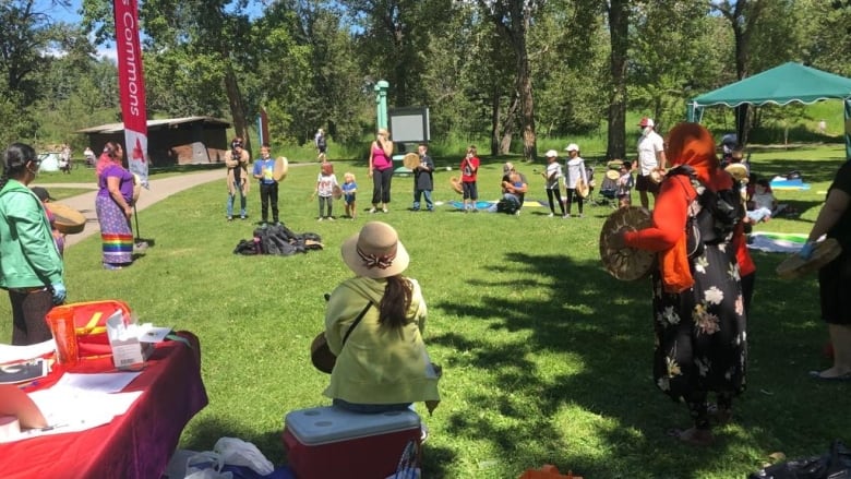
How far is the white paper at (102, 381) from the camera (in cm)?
274.0
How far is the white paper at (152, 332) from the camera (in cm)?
310.5
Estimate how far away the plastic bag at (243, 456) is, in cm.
311.9
